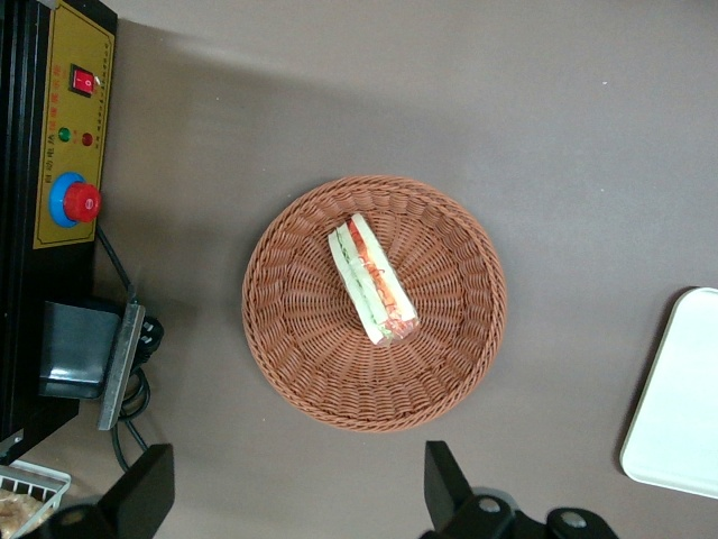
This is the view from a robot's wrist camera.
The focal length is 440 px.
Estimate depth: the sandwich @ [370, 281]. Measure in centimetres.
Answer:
43.6
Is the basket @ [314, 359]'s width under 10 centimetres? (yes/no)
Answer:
No.
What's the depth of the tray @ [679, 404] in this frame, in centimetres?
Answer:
55.0
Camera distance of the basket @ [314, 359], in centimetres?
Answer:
53.8
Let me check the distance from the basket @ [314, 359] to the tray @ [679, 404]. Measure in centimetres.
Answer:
46.6
